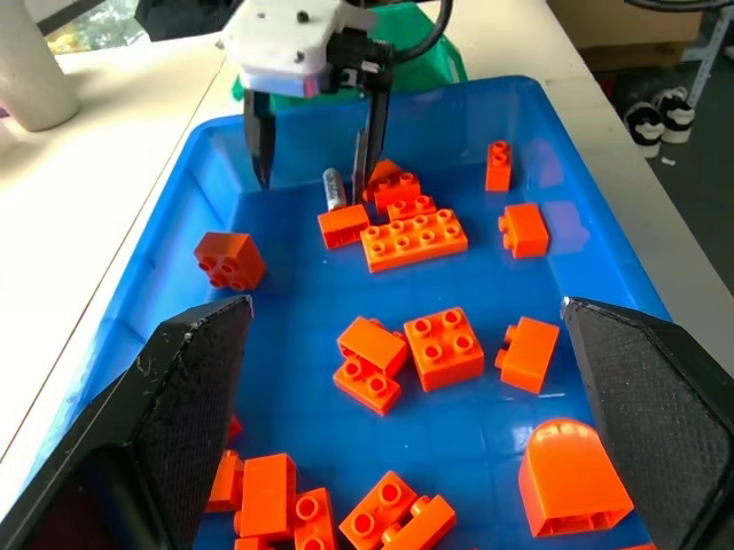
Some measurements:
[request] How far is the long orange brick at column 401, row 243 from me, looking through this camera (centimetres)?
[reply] Maybe 27.0 cm.
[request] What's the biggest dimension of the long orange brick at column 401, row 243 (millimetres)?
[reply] It's 58 mm long.
